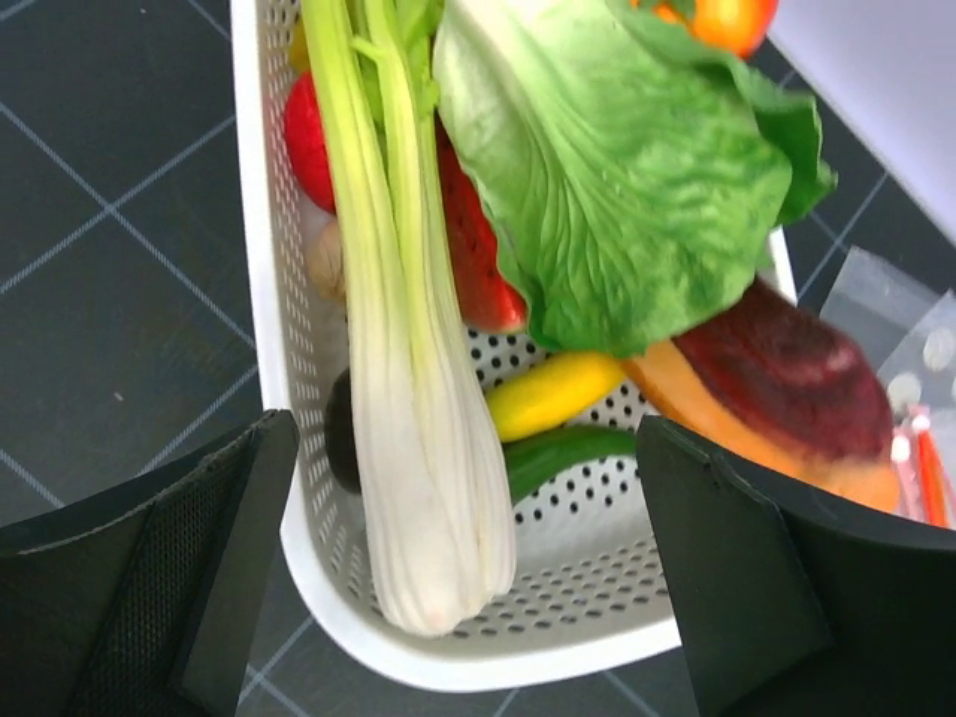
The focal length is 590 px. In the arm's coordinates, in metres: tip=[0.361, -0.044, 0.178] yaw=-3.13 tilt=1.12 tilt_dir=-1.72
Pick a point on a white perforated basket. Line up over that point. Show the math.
White perforated basket: at (586, 608)
Going straight down, the gripper lands at: (419, 448)
Error right in the picture ~ 0.082 m
Error up in the picture ~ -0.065 m
Picture right, in the arm's axes = (cos(yaw), sin(yaw)) = (cos(-3.13), sin(-3.13)) = (-1.000, -0.012)
Picture up, in the arm's axes = (-sin(yaw), cos(yaw)) = (0.012, -1.000)
Move = error right * picture right + error up * picture up = 0.082 * (-1.000, -0.012) + (-0.065) * (0.012, -1.000) = (-0.083, 0.064) m
New position = tip + move = (0.361, -0.044) + (-0.083, 0.064) = (0.278, 0.020) m
Length of the move = sqrt((-0.083)**2 + 0.064**2) = 0.105 m
Lined up before the move (within 0.02 m)? 0.105 >= 0.02, so no
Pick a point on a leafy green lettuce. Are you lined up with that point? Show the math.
Leafy green lettuce: at (635, 163)
Going straight down, the gripper lands at: (419, 448)
Error right in the picture ~ 0.064 m
Error up in the picture ~ 0.094 m
Picture right, in the arm's axes = (cos(yaw), sin(yaw)) = (cos(-3.13), sin(-3.13)) = (-1.000, -0.012)
Picture up, in the arm's axes = (-sin(yaw), cos(yaw)) = (0.012, -1.000)
Move = error right * picture right + error up * picture up = 0.064 * (-1.000, -0.012) + 0.094 * (0.012, -1.000) = (-0.063, -0.095) m
New position = tip + move = (0.361, -0.044) + (-0.063, -0.095) = (0.298, -0.139) m
Length of the move = sqrt((-0.063)**2 + (-0.095)**2) = 0.114 m
Lined up (within 0.02 m)? 0.114 >= 0.02, so no
